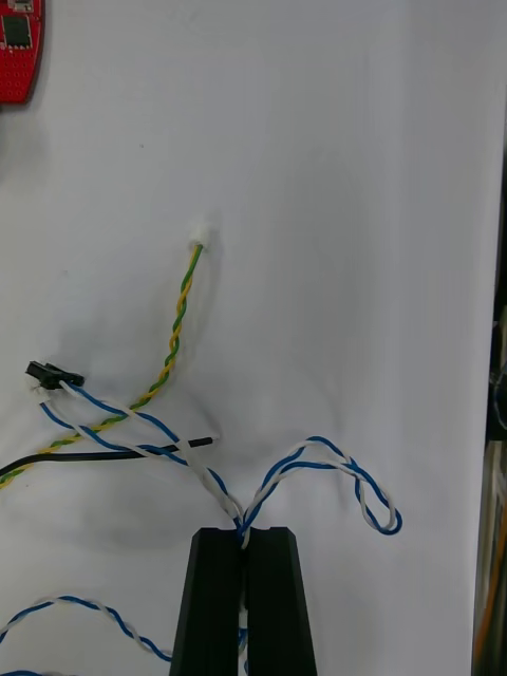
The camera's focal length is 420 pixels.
Estimate the camera's range to the spot at (222,143).
~100 millimetres
Can you see whether the spot at (166,575) or the spot at (181,86) is farther from the camera?
the spot at (166,575)
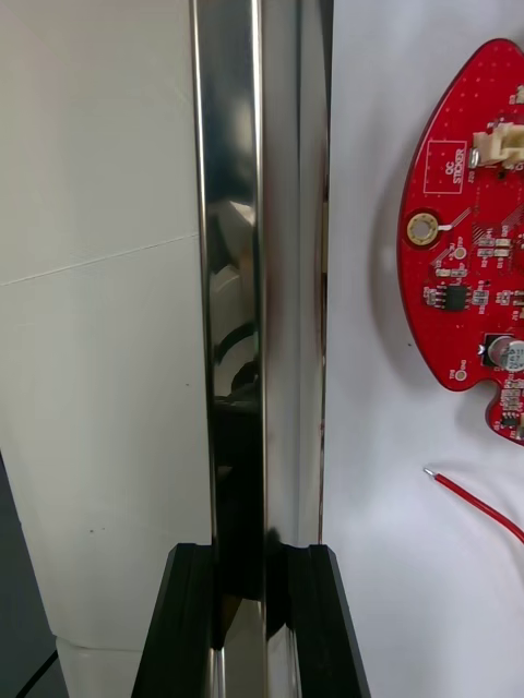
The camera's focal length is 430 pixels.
Estimate the camera's range to the spot at (153,212).
~107 millimetres
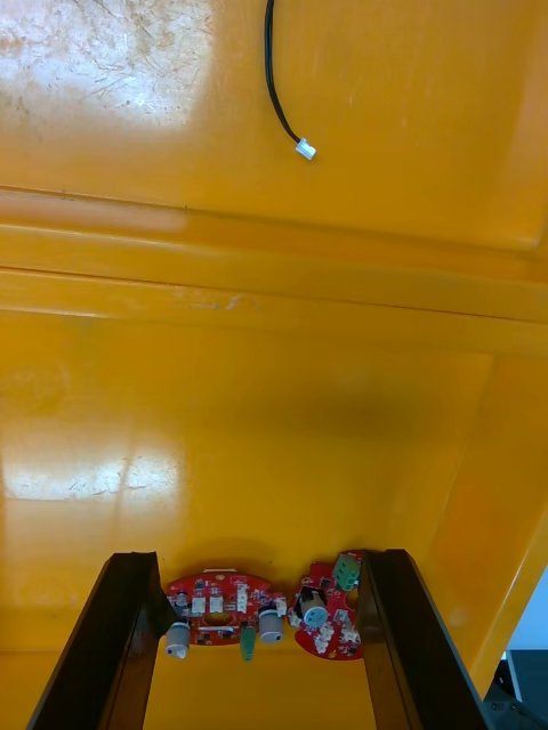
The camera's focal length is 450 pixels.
Estimate the camera's range to the spot at (23,269).
~152 millimetres
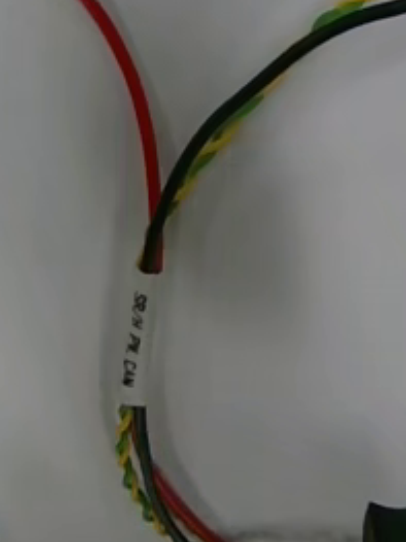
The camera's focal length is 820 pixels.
Estimate the camera's range to the spot at (62,341).
~134 millimetres
